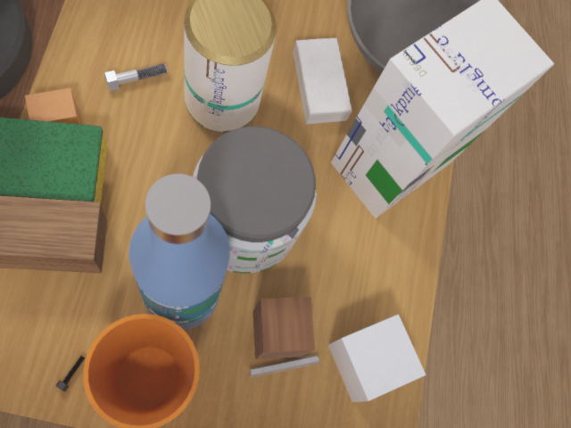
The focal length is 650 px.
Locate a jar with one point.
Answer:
[258, 193]

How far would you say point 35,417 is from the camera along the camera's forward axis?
1.566ft

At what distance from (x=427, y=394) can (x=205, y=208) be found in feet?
3.773

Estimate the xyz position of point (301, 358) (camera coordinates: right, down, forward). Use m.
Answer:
(0.012, 0.115, 0.512)

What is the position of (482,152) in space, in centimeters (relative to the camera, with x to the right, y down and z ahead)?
(46.3, -14.4, 152.5)

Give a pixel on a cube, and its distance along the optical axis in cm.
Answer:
(376, 359), 47.8 cm

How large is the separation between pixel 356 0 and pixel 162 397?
15.09 inches

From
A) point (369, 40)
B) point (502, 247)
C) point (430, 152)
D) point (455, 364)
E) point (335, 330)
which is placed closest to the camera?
point (430, 152)

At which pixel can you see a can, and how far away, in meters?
(227, 60), 0.452 meters

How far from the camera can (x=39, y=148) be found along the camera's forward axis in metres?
0.499

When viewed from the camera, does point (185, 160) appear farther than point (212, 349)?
Yes

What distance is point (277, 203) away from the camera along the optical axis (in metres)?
0.443

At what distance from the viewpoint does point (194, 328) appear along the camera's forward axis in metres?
0.513

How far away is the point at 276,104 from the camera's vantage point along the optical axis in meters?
0.582

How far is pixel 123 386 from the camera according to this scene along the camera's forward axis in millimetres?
489

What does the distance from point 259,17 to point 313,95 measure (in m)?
0.116

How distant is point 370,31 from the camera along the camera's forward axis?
24.13 inches

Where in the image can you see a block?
[53,106]

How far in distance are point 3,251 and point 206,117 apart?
19.0 centimetres

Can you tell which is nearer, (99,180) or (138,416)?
(138,416)

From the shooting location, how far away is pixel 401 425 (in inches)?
20.24
